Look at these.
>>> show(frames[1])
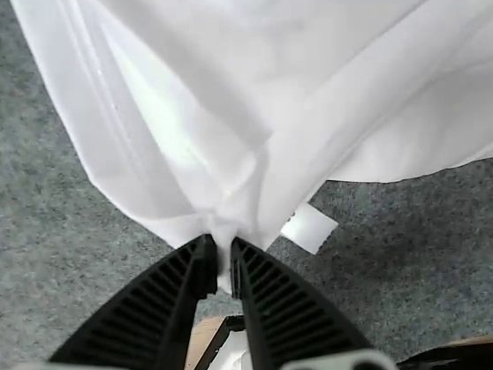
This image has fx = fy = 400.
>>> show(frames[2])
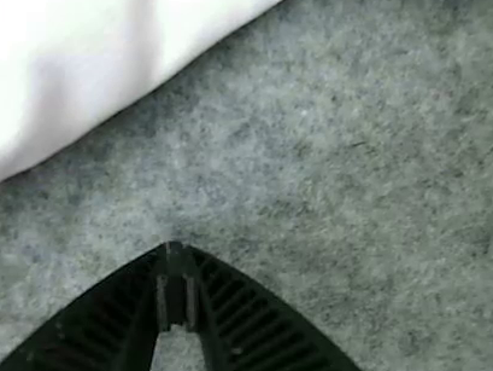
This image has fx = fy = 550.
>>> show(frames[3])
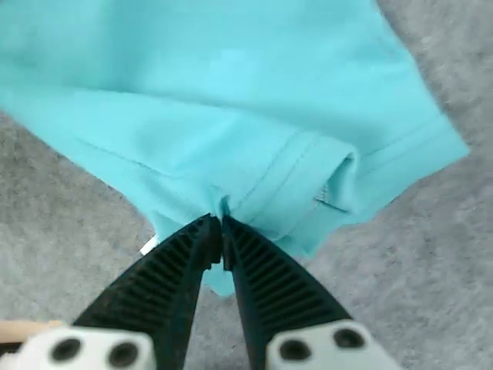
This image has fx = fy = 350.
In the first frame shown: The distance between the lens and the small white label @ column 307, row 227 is 195 mm.
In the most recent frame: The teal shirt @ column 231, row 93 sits 162 mm from the camera.
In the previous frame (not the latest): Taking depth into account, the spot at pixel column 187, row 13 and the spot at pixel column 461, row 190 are 76 mm apart.
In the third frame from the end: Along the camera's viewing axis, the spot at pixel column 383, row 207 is 191 mm out.
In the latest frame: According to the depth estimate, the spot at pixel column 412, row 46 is 154 mm from the camera.
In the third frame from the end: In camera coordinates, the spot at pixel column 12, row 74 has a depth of 147 mm.
